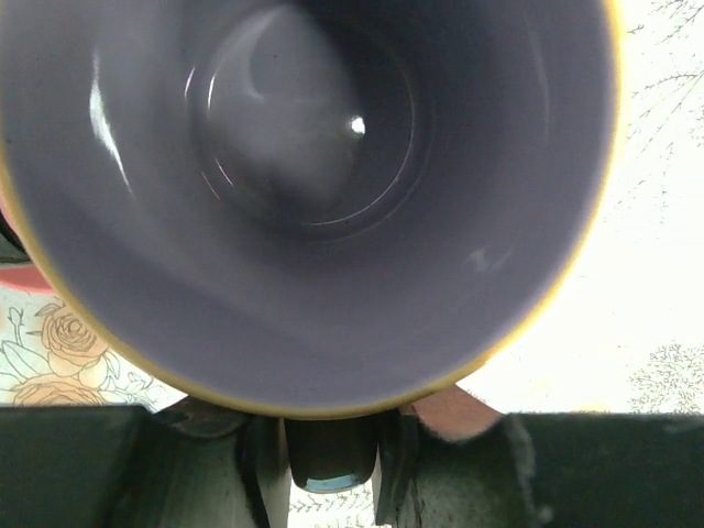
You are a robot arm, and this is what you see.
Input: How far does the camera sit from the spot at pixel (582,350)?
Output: 0.233 m.
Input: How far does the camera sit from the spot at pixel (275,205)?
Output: 0.160 m.
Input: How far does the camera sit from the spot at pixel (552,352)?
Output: 0.230 m.
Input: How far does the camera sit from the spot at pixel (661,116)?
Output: 0.198 m.
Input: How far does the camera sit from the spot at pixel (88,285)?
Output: 0.071 m.
